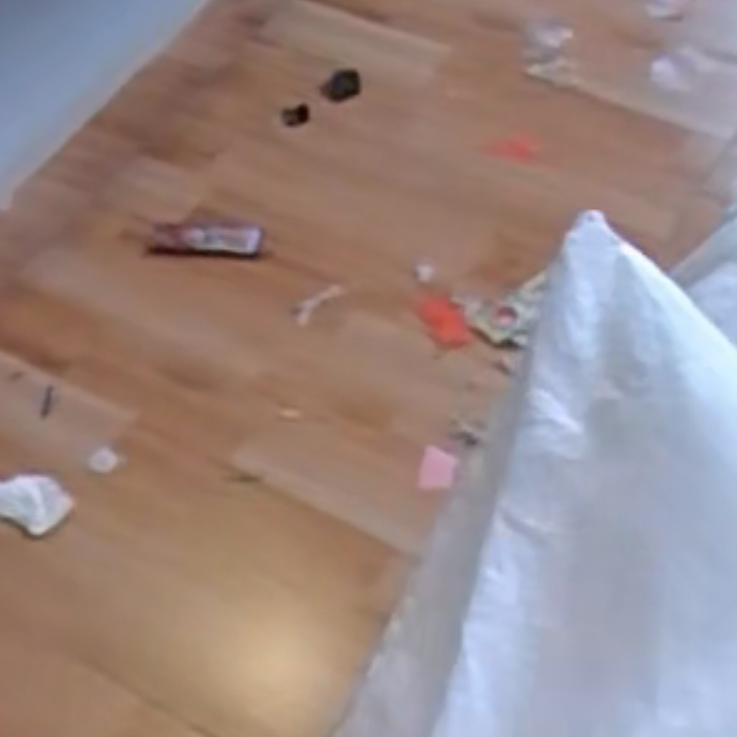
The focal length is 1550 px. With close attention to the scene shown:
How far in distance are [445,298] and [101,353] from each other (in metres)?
0.351

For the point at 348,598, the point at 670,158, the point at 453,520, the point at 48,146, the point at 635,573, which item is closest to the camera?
the point at 635,573

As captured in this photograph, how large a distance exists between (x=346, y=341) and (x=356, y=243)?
0.113 m

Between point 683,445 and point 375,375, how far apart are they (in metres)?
1.009

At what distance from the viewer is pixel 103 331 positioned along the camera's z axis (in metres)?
1.613

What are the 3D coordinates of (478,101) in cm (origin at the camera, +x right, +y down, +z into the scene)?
(12.2, -29.7, 170.5)

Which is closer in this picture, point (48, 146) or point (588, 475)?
point (588, 475)

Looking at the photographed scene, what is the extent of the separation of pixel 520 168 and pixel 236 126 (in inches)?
13.02

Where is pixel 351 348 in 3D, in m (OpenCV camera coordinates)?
(-0.017, -0.020, 1.559)

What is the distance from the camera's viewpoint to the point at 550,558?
0.513 m

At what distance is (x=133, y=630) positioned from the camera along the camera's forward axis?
4.588 ft

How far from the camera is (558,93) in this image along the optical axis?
169.4cm

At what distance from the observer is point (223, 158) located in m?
1.702

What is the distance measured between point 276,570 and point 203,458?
0.495 feet

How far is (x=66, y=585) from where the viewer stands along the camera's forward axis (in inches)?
56.48

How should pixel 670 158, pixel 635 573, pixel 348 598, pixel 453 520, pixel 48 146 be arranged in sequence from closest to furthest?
1. pixel 635 573
2. pixel 453 520
3. pixel 348 598
4. pixel 670 158
5. pixel 48 146

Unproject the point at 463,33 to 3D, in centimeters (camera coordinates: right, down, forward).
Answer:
(11.0, -38.9, 178.0)

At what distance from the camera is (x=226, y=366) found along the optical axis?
5.125 feet

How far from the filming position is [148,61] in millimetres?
1793

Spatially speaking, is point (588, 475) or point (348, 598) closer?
point (588, 475)

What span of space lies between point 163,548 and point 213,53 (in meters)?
0.648

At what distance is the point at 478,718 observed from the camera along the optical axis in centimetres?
47.8

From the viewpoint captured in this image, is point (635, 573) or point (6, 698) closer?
point (635, 573)
